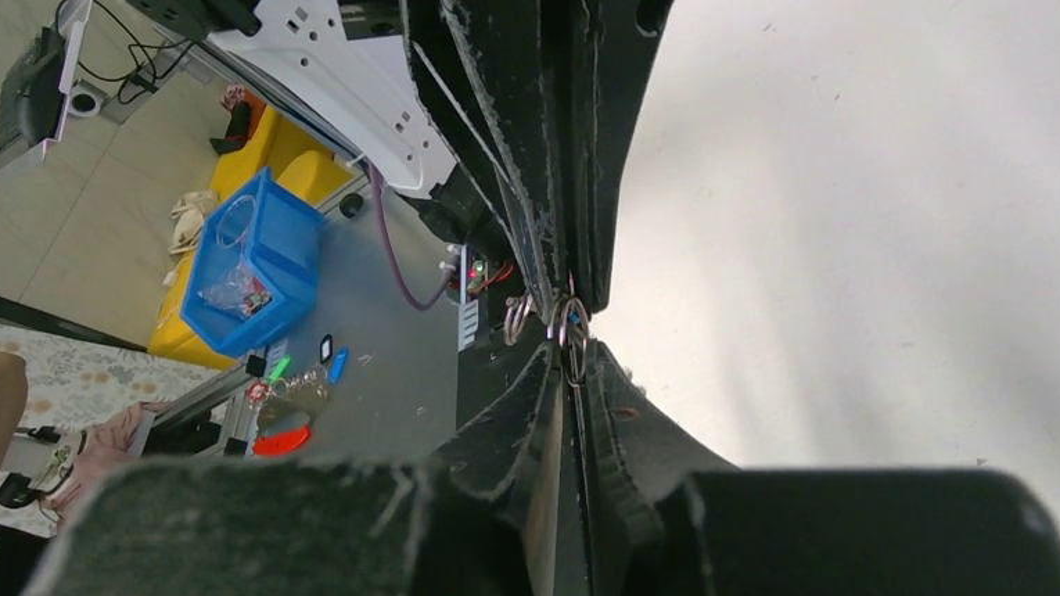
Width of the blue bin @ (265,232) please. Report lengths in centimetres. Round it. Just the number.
24
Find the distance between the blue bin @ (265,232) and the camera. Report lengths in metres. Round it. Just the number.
0.83
